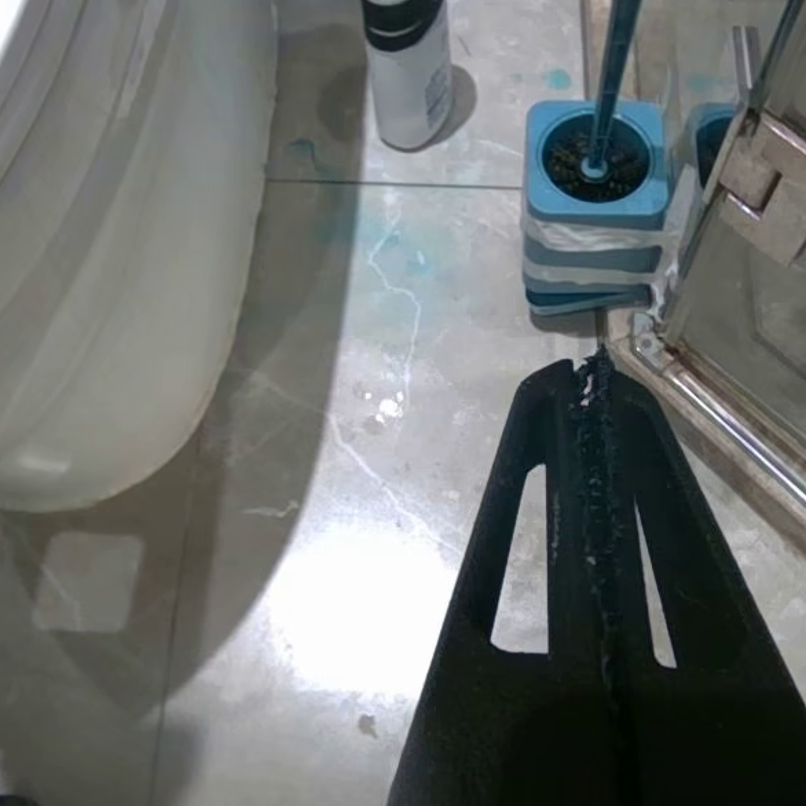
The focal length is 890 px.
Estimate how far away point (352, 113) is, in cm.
85.9
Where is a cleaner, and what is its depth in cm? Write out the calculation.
Position in the image: (405, 51)
Endpoints: (367, 46), (448, 43)
Size in the image = sqrt((448 - 367)^2 + (46 - 43)^2) = 81 px
True size ≈ 6.7 cm
Depth = focal length * true size / size in the image = 890 * 6.7 / 81 = 73.6 cm
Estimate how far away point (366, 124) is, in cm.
85.3
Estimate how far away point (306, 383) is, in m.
0.75
